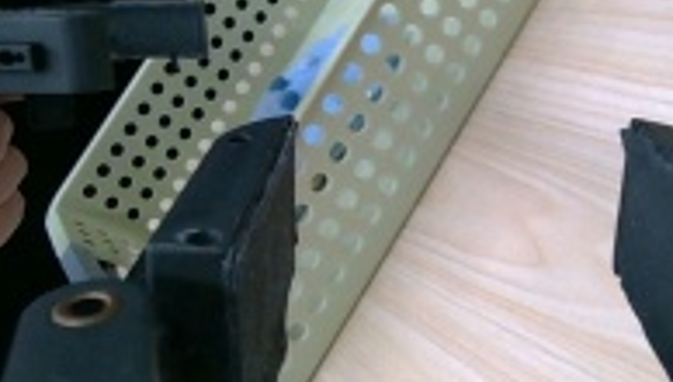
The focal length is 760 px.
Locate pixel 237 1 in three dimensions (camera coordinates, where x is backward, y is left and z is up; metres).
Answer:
(-0.495, 0.065, 0.126)

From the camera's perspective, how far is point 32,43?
0.23 m

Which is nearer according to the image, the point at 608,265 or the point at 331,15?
the point at 608,265

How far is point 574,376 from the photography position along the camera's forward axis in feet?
0.83

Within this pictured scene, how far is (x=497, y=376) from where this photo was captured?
278 millimetres

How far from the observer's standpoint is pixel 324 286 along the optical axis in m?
0.34

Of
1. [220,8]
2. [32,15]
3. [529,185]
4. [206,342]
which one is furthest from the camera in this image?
[220,8]

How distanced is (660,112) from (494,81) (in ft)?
0.30

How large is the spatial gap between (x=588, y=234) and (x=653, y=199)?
19.4 cm

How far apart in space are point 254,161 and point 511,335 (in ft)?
0.70

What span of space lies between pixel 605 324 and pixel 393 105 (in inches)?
5.05

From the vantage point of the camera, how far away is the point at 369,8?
301mm

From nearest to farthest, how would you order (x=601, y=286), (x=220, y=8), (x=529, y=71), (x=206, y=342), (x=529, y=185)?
1. (x=206, y=342)
2. (x=601, y=286)
3. (x=529, y=185)
4. (x=529, y=71)
5. (x=220, y=8)

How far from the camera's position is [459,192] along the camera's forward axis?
0.34m

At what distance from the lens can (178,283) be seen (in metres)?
0.07

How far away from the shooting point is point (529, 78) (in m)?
0.34

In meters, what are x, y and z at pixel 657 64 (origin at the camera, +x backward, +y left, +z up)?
(-0.285, -0.126, 0.050)

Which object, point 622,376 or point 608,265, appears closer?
point 622,376

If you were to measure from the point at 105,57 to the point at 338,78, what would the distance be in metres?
0.10

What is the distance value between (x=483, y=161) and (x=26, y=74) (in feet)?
0.62

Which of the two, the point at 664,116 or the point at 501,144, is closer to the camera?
the point at 664,116

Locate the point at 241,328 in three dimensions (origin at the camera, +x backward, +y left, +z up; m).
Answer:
(-0.074, 0.009, -0.013)

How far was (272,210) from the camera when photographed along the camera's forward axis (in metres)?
0.09
